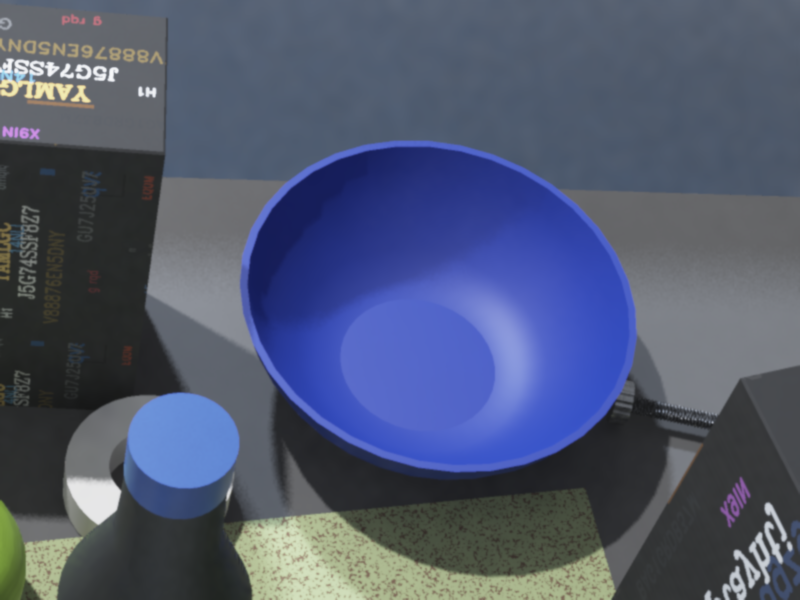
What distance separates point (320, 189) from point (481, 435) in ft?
0.41

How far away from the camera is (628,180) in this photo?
122.0cm

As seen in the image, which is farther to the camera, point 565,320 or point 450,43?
point 450,43

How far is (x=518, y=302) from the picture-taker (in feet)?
2.82

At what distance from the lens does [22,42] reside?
2.268 feet

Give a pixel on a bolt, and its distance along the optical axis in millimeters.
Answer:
[655, 410], 841 millimeters

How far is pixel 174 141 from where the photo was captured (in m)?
1.14

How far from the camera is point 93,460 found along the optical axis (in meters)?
0.77

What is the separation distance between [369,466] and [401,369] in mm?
49

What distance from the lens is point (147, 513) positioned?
0.54 meters

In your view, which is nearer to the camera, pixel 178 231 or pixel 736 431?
pixel 736 431

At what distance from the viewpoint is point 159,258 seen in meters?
0.85

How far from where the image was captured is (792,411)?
61.4 cm

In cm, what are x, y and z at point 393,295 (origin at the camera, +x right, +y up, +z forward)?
(-0.3, 0.2, 86.1)

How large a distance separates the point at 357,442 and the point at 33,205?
0.15 meters

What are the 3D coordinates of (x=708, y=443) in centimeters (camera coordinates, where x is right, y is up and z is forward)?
(10.1, -4.7, 64.6)

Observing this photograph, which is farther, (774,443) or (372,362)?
(372,362)

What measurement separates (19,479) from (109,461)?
1.55 inches
